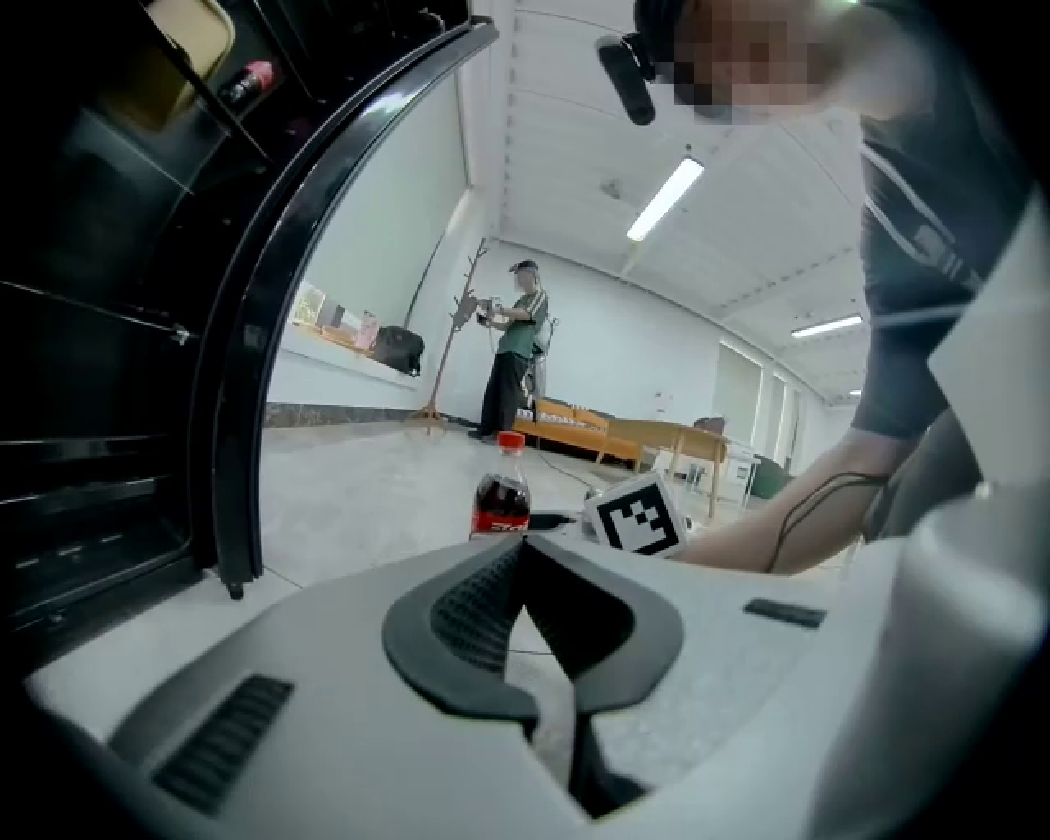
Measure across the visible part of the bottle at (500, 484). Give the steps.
Real span ≈ 4.8 cm
Edge pixels: (480, 483), (527, 487)
Apparent span = √((527 − 480)² + (487 − 483)²) = 47 px
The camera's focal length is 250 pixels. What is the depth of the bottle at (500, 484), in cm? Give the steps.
Depth = focal length × real span ÷ apparent span = 250 × 4.8 ÷ 47 = 25.5 cm
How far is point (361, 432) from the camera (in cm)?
115.8
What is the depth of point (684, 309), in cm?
361.5
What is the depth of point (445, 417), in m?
3.172
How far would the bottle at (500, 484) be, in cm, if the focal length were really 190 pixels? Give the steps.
Depth = focal length × real span ÷ apparent span = 190 × 4.8 ÷ 47 = 19.4 cm
